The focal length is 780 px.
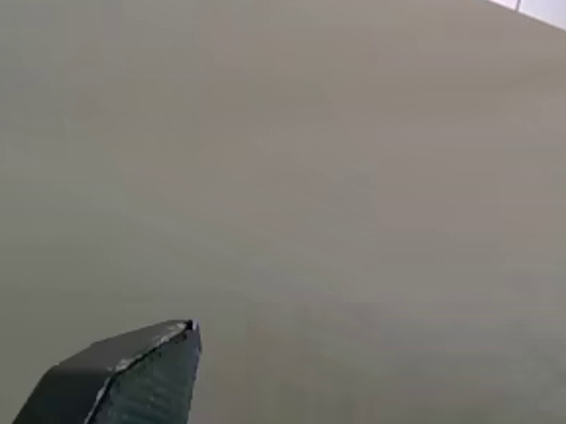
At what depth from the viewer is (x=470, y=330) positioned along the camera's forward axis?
256mm

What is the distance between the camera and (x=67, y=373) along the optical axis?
80mm

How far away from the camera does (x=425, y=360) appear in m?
0.238

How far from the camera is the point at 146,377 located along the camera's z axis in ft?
0.280

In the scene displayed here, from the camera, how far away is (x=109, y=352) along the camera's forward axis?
0.288ft

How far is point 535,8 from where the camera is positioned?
34.67 inches
